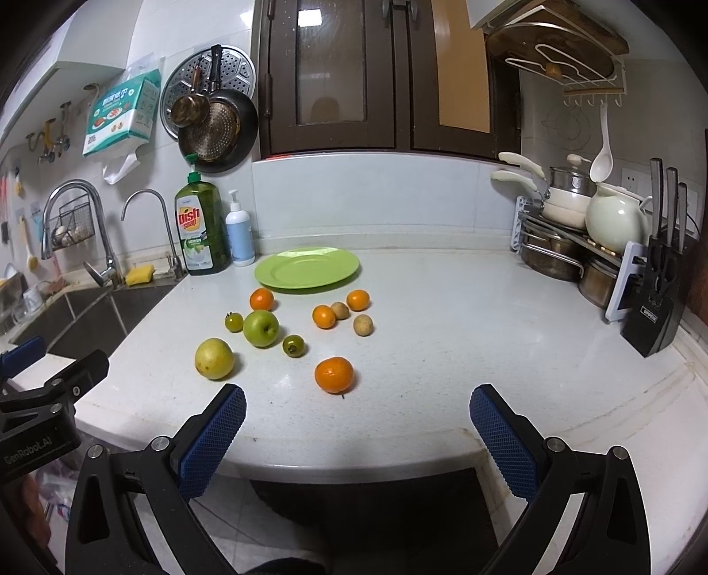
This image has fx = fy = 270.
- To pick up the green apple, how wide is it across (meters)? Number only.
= 0.051
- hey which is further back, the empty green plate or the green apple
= empty green plate
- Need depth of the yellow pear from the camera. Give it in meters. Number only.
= 0.277
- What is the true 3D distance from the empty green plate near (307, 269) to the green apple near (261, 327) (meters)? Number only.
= 0.265
